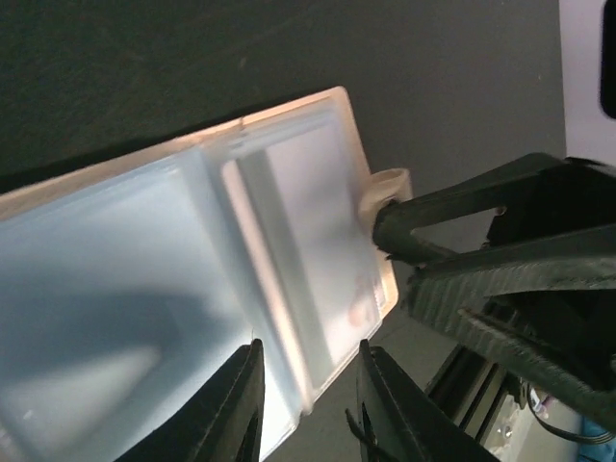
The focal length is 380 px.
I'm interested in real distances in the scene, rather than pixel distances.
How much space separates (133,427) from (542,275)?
112 mm

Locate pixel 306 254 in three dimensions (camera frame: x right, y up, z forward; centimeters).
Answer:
(-0.1, -0.7, 13.5)

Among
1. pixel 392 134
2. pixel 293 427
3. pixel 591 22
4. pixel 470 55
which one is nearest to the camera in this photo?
pixel 293 427

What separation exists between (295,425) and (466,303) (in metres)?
0.074

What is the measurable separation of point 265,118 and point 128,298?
2.75 inches

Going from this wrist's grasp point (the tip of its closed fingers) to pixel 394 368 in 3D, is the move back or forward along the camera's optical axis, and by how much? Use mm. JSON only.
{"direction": "back", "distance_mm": 19}

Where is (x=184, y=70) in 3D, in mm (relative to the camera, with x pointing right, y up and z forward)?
(-36, 47, 107)

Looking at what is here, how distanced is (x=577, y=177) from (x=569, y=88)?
48.5cm

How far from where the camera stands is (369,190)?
0.160m

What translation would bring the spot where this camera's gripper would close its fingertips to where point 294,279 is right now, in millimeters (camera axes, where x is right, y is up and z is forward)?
(-6, 17, 34)

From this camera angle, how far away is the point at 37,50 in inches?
3.23

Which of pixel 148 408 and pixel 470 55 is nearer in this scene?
pixel 148 408

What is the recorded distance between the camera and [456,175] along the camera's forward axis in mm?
245

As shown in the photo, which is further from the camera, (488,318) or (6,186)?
(488,318)

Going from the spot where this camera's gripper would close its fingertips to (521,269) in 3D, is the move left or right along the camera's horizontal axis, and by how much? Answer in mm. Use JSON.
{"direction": "right", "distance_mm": 56}

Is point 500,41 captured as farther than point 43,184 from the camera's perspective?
Yes

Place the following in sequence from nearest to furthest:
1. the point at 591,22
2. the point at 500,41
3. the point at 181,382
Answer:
1. the point at 181,382
2. the point at 500,41
3. the point at 591,22

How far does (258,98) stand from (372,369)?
0.093 metres

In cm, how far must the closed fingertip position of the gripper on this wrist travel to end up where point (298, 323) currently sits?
3.6

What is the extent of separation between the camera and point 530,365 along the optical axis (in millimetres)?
111

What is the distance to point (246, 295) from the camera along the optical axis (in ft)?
0.378

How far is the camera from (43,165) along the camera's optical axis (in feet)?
0.272

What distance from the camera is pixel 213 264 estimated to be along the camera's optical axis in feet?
0.350

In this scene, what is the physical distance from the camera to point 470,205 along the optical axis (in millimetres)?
144

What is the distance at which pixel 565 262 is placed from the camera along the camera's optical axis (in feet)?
0.319

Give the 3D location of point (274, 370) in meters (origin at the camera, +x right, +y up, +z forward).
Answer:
(-0.011, -0.045, 0.124)

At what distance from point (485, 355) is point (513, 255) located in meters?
0.032
